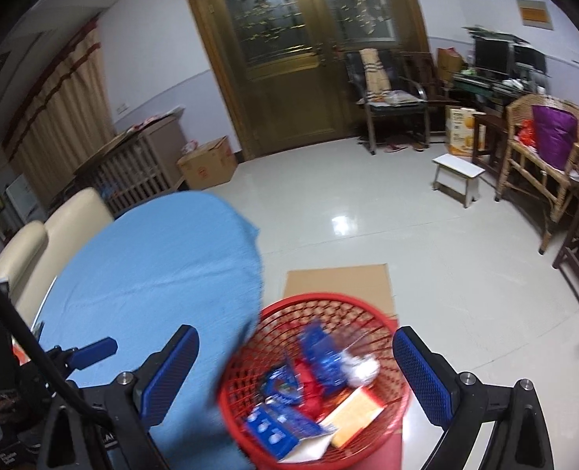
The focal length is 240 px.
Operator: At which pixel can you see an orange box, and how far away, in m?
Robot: (x=355, y=416), 0.23 m
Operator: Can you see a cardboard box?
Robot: yes
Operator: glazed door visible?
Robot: yes
